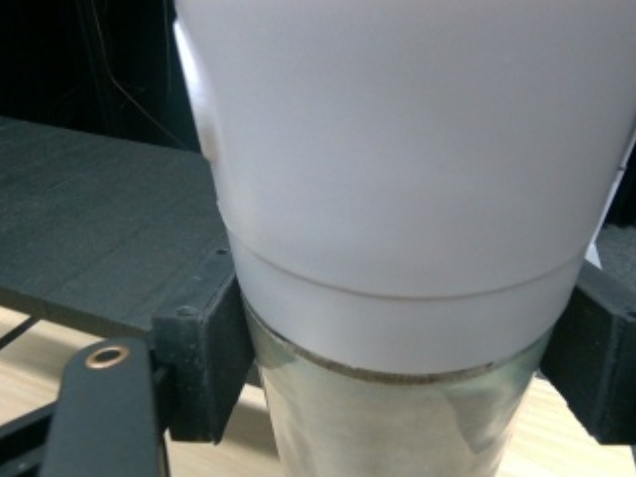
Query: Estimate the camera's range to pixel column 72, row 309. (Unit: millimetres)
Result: around 208 mm
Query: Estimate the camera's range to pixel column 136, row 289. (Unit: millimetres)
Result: around 220 mm
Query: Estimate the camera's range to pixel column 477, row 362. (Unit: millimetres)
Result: around 63 mm
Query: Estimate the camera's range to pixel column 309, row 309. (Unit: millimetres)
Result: around 61 mm
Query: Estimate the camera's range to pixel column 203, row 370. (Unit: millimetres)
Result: around 71 mm
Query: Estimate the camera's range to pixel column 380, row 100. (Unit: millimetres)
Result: around 42 mm
